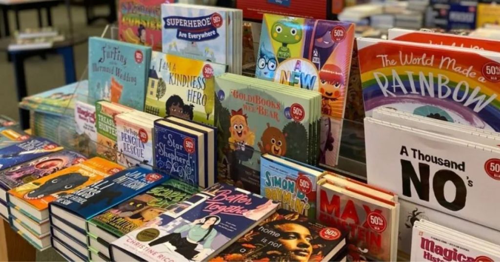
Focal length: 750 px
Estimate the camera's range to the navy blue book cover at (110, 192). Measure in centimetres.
143.6 centimetres
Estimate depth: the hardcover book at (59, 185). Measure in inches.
58.5 inches
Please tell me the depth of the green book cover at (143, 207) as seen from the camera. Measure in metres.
1.392 metres
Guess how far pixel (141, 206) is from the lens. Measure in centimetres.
139.4 centimetres
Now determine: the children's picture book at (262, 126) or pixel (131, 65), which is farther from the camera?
pixel (131, 65)
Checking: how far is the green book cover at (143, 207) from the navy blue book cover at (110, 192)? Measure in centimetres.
8.5 centimetres
